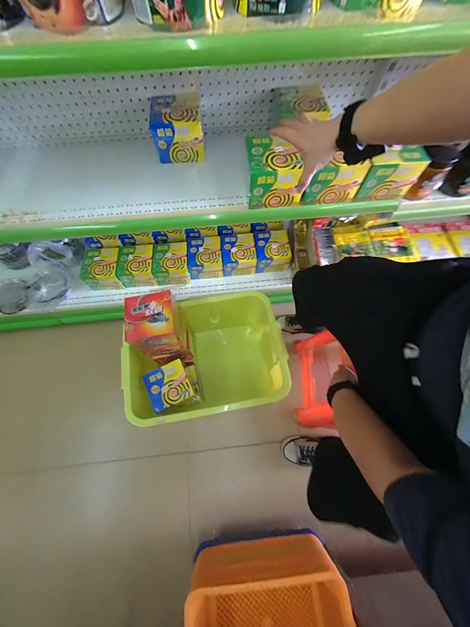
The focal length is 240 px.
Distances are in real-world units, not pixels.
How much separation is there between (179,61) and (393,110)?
0.308 metres

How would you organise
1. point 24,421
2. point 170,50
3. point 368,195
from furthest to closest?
1. point 24,421
2. point 368,195
3. point 170,50

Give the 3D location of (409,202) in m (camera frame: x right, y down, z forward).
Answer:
(0.498, -0.319, 0.673)

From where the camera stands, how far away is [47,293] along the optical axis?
36.75 inches

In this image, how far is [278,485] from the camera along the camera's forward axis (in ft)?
3.024

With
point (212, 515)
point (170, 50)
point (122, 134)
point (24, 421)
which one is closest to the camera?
point (170, 50)

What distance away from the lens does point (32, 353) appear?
1.524 m

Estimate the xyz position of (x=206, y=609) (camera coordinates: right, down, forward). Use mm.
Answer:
(-70, 736, 585)

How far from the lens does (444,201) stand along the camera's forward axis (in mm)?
680

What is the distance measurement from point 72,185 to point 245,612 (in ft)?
4.632

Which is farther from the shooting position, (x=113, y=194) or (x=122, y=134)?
(x=113, y=194)

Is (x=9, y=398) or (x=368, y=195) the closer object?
(x=368, y=195)

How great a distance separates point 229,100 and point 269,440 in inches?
46.72

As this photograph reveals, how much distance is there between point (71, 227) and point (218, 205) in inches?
15.28

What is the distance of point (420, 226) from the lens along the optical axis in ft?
3.397

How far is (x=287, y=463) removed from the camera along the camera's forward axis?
923 mm

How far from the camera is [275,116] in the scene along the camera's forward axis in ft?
2.439

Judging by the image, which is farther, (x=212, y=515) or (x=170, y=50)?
(x=212, y=515)

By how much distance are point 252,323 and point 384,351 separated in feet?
1.979

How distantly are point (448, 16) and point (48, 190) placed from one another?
1.084 meters

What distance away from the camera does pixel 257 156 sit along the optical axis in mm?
548

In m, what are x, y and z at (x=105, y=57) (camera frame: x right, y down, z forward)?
(-0.187, -0.371, 0.341)

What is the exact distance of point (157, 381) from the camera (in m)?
0.786
